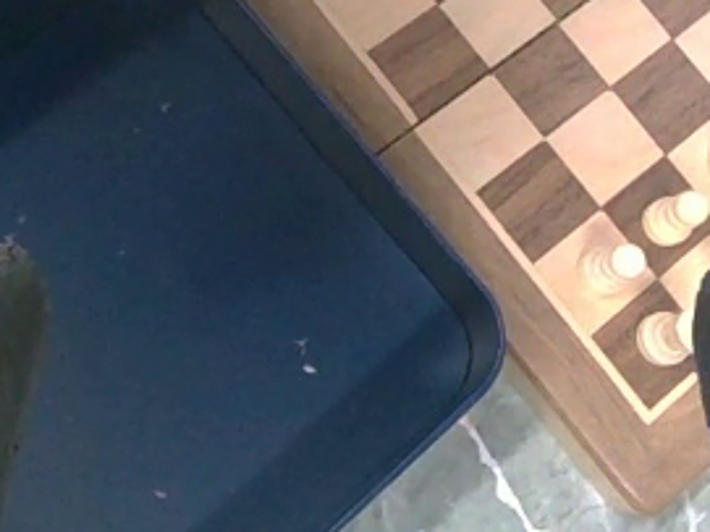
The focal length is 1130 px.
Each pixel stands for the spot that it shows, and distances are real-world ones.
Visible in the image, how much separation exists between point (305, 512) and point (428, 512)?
0.133ft

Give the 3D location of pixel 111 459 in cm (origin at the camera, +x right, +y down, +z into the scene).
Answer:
(-7.5, 6.0, 36.7)

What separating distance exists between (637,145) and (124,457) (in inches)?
7.71

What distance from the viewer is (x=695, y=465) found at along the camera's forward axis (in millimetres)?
365

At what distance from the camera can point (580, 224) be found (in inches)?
14.66

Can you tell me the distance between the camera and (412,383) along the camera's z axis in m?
0.38

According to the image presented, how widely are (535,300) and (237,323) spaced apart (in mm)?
97

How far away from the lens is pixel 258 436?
37.2 centimetres

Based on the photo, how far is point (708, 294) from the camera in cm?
14.1

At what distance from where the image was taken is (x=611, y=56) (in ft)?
1.26

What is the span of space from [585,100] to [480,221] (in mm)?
57

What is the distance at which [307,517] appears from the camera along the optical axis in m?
0.37

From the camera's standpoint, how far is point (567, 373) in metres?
0.36

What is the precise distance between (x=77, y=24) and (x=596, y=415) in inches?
8.52

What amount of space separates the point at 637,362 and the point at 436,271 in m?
0.07

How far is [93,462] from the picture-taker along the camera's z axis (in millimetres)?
366

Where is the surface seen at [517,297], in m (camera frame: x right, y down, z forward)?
(0.053, 0.010, 0.366)

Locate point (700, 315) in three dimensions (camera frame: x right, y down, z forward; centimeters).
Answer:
(4.5, 0.6, 14.6)
